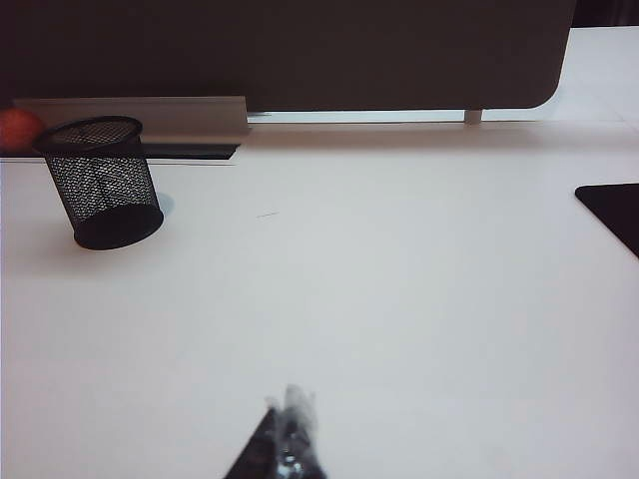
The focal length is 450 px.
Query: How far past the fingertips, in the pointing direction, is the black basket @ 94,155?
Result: Roughly 0.298 m.
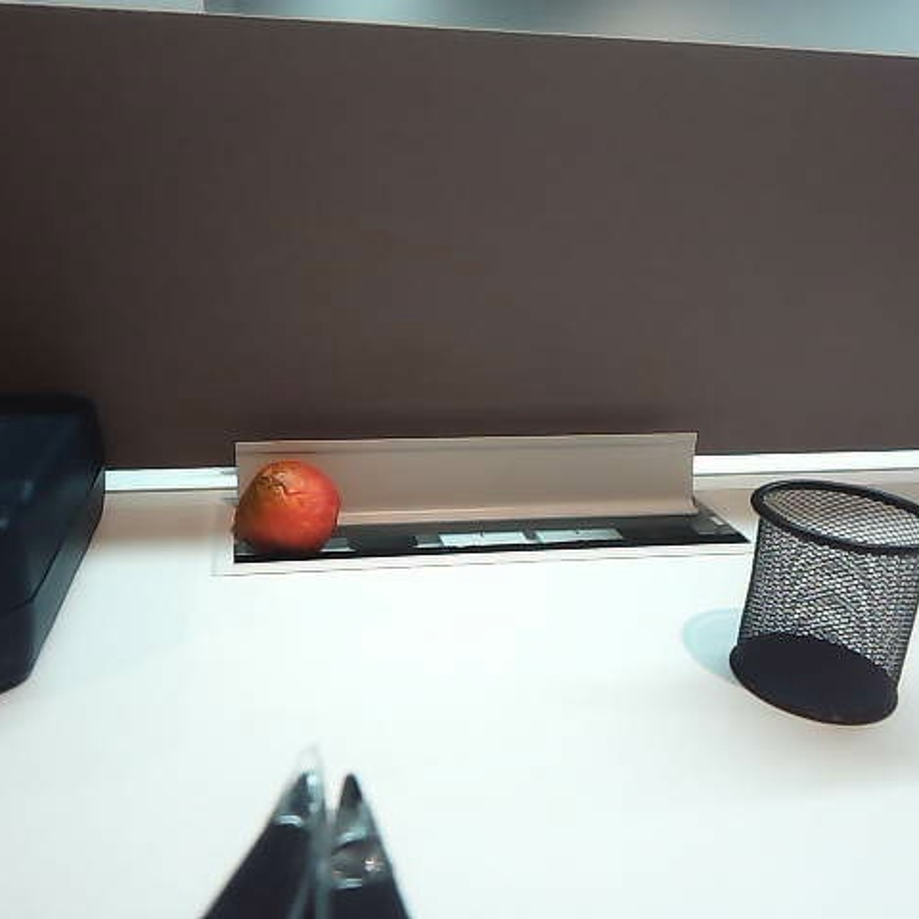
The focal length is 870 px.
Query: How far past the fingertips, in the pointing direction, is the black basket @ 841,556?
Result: Roughly 0.275 m.
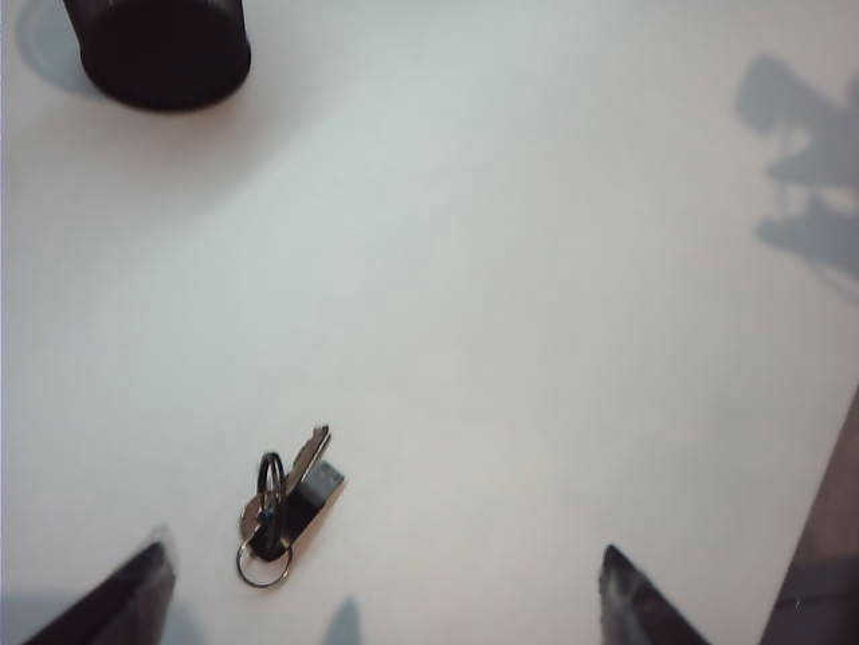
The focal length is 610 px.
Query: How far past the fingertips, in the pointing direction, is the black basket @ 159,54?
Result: Roughly 0.272 m.
